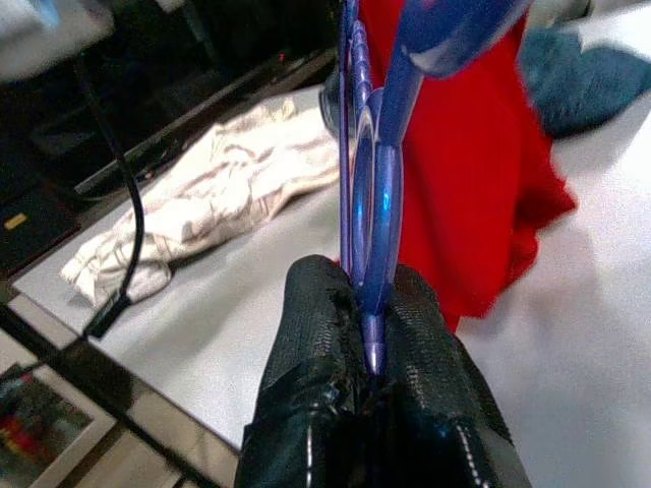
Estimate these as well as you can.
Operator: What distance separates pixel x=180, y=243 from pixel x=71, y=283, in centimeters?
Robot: 19.9 centimeters
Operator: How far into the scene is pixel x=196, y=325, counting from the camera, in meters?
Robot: 0.385 meters
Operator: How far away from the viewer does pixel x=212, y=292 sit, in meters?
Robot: 0.421 meters
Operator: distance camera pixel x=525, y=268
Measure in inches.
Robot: 10.4 inches
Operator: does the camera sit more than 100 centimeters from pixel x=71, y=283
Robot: No
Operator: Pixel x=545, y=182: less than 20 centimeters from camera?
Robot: No
